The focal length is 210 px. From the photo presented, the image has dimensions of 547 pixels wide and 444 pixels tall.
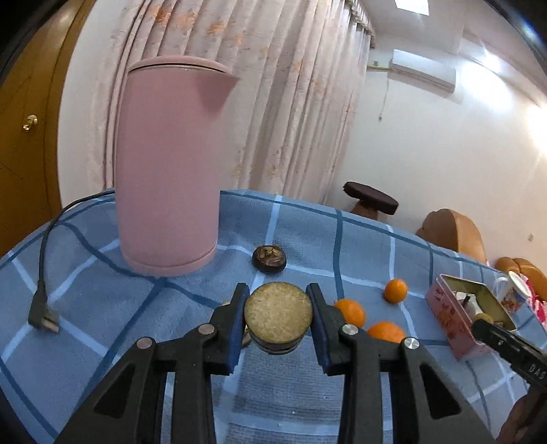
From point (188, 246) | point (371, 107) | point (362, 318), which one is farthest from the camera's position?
point (371, 107)

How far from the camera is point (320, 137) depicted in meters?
1.800

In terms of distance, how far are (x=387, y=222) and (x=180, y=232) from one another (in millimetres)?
2680

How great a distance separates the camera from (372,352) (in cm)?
6.0

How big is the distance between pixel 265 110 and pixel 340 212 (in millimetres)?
1019

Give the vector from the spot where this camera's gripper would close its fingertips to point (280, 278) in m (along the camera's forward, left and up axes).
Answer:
(0.133, -0.007, -0.020)

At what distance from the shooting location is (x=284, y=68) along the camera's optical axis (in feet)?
3.278

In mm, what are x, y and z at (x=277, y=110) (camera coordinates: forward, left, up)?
(1140, -10, 775)

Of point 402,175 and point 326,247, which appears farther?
point 402,175

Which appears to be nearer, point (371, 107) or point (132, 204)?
point (132, 204)

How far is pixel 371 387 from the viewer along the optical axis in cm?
4.5

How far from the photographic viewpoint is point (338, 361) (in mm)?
64

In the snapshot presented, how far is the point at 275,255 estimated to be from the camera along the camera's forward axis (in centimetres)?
26.4

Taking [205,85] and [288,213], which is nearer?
[205,85]

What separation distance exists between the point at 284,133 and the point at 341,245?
1122 mm

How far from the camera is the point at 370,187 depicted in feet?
7.197

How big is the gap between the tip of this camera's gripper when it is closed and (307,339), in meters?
0.093

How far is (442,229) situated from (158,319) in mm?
1827

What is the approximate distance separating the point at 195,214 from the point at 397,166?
8.513 ft

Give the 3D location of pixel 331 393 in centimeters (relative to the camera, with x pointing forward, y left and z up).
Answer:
(13.7, -4.7, -13.4)

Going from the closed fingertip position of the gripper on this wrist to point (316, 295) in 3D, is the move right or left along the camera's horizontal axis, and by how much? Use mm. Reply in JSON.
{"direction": "right", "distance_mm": 21}

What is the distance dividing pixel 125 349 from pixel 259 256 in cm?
18.8

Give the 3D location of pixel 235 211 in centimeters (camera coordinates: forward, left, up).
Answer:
(32.5, 6.3, 3.8)

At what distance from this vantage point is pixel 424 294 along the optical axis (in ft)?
0.966

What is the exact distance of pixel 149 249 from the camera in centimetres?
19.7

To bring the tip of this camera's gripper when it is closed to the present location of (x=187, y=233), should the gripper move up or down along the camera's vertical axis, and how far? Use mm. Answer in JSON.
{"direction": "up", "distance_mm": 37}

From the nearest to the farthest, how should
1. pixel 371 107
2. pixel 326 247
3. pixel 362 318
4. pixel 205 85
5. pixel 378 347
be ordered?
pixel 378 347 < pixel 205 85 < pixel 362 318 < pixel 326 247 < pixel 371 107
